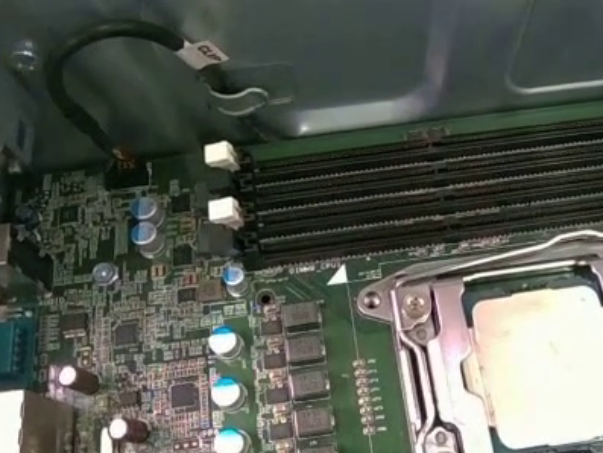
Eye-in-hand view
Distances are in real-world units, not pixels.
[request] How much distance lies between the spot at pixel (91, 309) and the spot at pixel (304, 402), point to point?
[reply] 7.3 centimetres
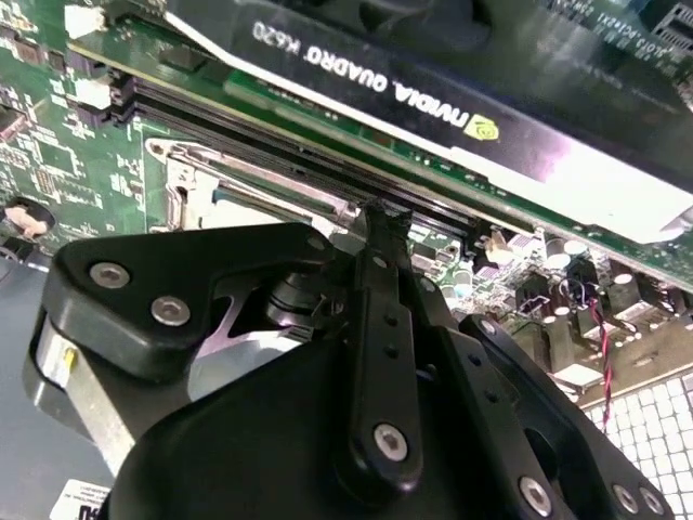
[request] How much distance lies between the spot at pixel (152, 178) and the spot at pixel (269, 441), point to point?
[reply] 15.2 centimetres
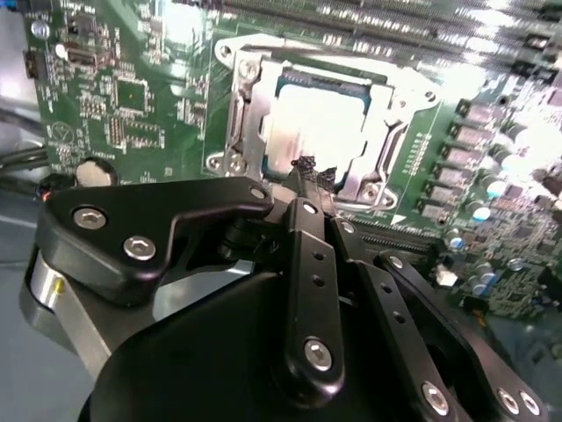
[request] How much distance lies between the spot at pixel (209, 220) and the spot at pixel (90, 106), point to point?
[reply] 12.7 centimetres
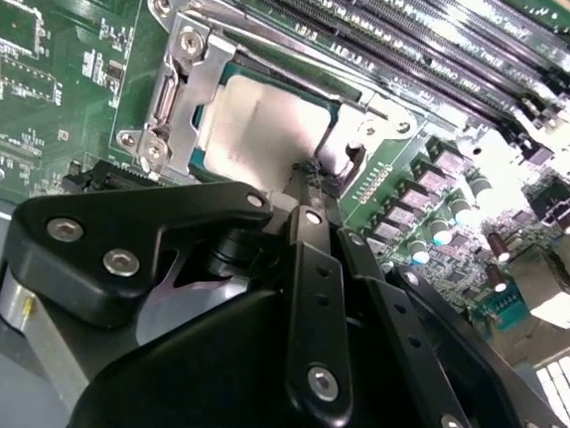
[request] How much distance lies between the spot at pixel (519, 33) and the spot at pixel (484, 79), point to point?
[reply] 1.6 centimetres
